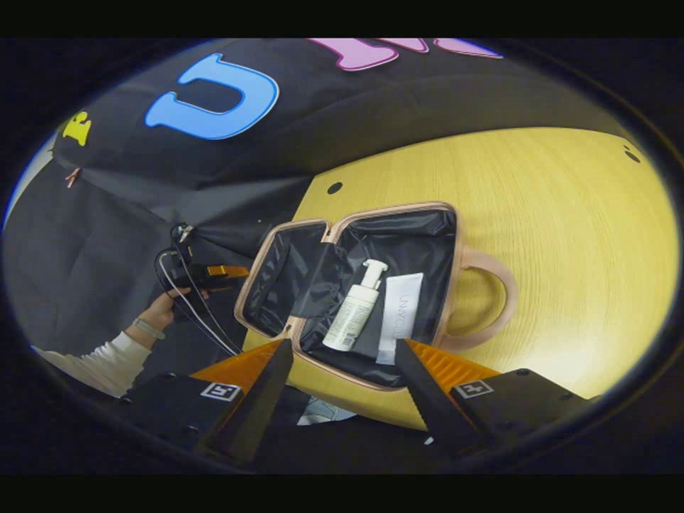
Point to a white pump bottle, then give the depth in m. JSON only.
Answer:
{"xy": [354, 308], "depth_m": 0.320}

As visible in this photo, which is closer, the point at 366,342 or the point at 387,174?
the point at 366,342

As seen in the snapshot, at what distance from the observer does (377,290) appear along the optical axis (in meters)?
0.342

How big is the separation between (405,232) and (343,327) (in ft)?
0.636

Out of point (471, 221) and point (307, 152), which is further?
point (307, 152)

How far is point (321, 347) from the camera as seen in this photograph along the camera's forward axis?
334 millimetres

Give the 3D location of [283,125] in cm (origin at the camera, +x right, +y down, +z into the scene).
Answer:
(-14.2, -37.8, 42.1)

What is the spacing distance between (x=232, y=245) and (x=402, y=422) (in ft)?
2.494

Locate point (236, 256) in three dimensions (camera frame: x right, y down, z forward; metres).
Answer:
(-0.386, -0.005, 0.723)

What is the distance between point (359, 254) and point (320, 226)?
97 mm

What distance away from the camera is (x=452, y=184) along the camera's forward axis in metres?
0.343

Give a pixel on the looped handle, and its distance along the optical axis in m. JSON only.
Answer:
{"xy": [489, 298], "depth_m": 0.238}

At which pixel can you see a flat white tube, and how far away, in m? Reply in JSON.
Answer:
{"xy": [398, 317], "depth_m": 0.301}

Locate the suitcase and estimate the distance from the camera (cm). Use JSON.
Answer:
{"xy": [371, 285], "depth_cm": 33.6}

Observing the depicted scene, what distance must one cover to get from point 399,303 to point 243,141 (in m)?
0.579

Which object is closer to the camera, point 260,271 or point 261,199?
point 260,271

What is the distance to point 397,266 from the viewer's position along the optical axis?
1.111 ft

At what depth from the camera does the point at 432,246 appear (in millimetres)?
314

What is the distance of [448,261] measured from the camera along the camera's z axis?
0.289 m

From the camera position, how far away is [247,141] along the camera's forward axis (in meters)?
0.454

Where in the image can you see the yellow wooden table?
(556,235)

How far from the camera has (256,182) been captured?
606 mm
